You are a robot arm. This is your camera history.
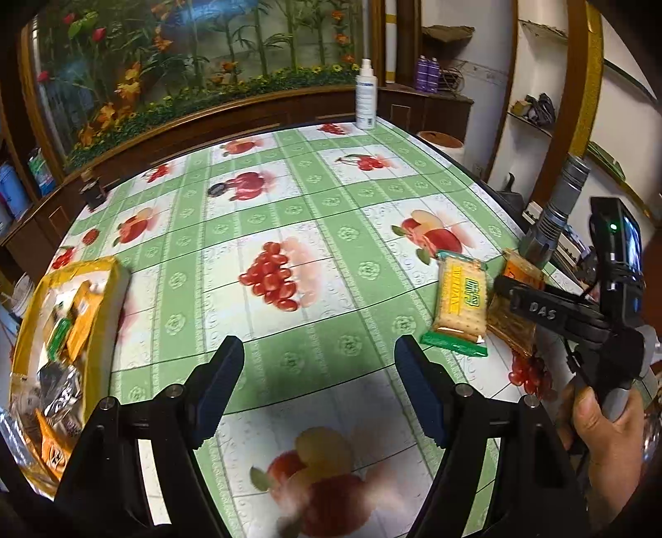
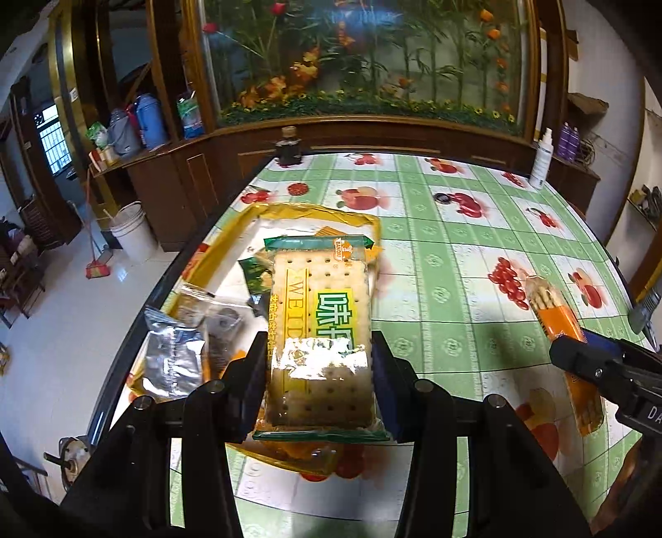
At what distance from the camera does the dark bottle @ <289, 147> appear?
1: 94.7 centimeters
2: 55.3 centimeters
2: 55.3 centimeters
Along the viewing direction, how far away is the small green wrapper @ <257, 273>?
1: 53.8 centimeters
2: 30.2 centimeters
2: 30.2 centimeters
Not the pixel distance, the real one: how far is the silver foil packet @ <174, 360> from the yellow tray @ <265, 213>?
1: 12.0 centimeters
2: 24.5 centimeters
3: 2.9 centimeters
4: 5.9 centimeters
2: 24.5 centimeters
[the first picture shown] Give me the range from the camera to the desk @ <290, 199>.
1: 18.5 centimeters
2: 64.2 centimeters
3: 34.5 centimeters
3: 34.5 centimeters
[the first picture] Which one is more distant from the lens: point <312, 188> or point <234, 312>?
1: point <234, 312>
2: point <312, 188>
2: point <312, 188>
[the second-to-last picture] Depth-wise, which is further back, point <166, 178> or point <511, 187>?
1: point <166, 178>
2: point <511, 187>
2: point <511, 187>
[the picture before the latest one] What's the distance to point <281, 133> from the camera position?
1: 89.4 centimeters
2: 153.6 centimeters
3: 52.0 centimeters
3: 52.0 centimeters
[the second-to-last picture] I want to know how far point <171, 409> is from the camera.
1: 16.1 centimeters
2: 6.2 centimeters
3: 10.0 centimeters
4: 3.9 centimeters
2: 6.2 centimeters
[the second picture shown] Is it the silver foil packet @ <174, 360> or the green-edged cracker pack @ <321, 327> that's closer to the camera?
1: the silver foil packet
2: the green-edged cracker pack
2: the green-edged cracker pack
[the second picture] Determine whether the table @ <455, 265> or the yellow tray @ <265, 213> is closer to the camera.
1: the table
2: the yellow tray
1: the table
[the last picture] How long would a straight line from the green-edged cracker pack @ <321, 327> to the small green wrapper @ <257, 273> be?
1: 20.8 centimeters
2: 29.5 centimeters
1: 20.8 centimeters
